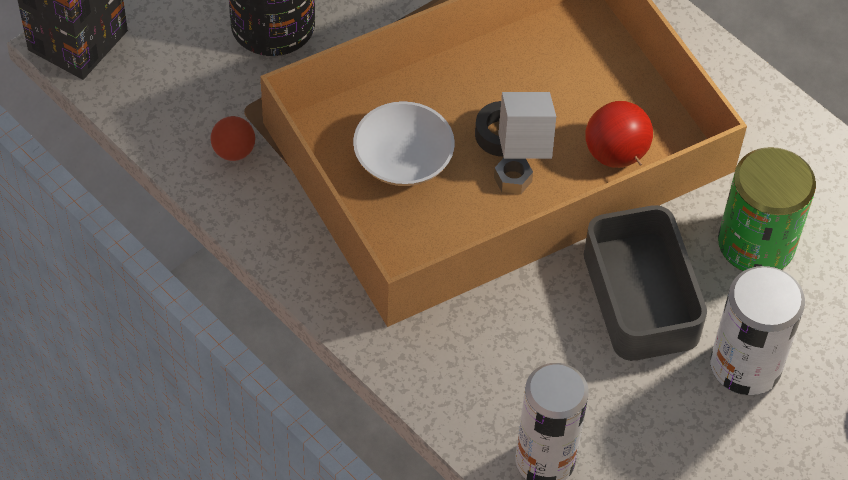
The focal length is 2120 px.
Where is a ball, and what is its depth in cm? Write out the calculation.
Location: (232, 138)
Endpoints: (210, 138), (254, 138)
Size in the image = 254 − 210 = 44 px
Real size ≈ 4.2 cm
Depth = focal length × real size ÷ size in the image = 2120 × 4.2 ÷ 44 = 202.4 cm
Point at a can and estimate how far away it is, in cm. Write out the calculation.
Location: (766, 209)
Endpoints: (727, 200), (805, 221)
Size in the image = √((805 − 727)² + (221 − 200)²) = 81 px
Real size ≈ 7.3 cm
Depth = focal length × real size ÷ size in the image = 2120 × 7.3 ÷ 81 = 191.1 cm
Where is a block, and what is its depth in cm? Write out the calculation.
Location: (527, 125)
Endpoints: (527, 92), (527, 157)
Size in the image = 157 − 92 = 65 px
Real size ≈ 6.2 cm
Depth = focal length × real size ÷ size in the image = 2120 × 6.2 ÷ 65 = 202.2 cm
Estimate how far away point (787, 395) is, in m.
1.913
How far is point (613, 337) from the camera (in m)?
1.926
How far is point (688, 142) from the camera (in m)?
2.060
